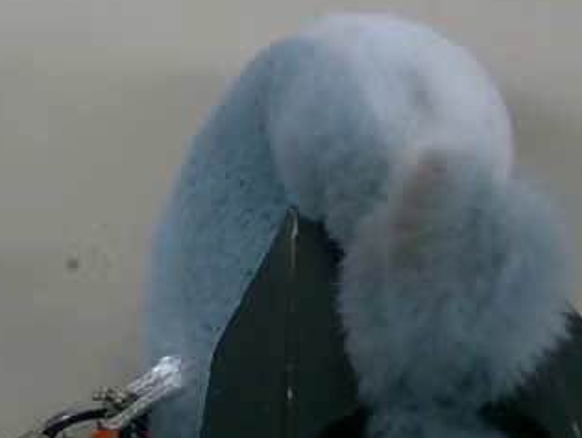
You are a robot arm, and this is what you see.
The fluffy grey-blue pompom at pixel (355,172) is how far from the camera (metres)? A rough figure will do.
approx. 0.08 m
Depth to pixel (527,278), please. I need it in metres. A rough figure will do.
approx. 0.06 m
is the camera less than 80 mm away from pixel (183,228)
nope
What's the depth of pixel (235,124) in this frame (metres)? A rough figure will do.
approx. 0.10 m
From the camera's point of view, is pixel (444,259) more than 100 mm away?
nope
